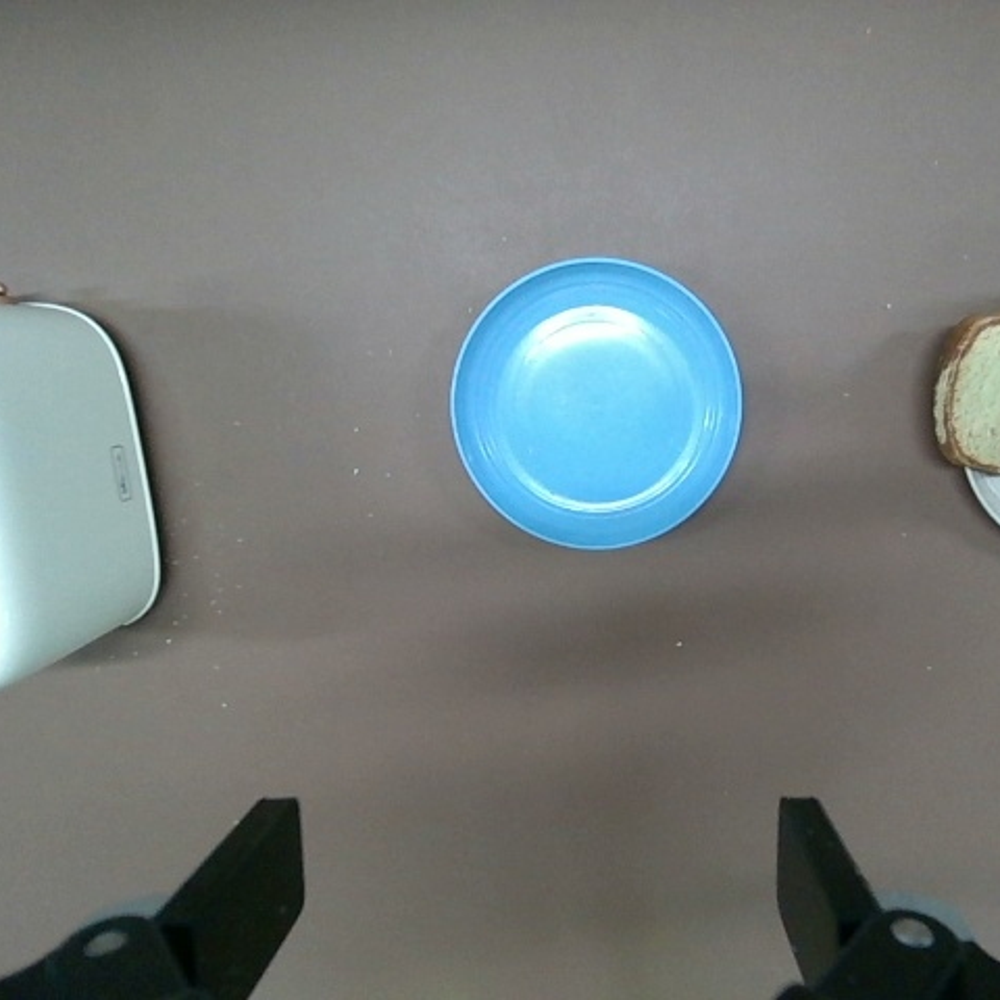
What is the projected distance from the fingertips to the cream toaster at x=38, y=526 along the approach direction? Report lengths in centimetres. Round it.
Close to 30 centimetres.
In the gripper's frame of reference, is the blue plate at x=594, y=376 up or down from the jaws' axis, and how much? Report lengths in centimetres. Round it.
The gripper's vertical error to the blue plate at x=594, y=376, expressed in its own frame, is 12 centimetres up.
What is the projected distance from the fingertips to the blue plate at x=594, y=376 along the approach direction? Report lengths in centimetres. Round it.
Close to 41 centimetres.
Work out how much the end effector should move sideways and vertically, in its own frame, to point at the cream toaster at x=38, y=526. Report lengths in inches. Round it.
You'd move 12 inches to the left and 1 inch up.
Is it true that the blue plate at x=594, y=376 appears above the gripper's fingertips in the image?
Yes.
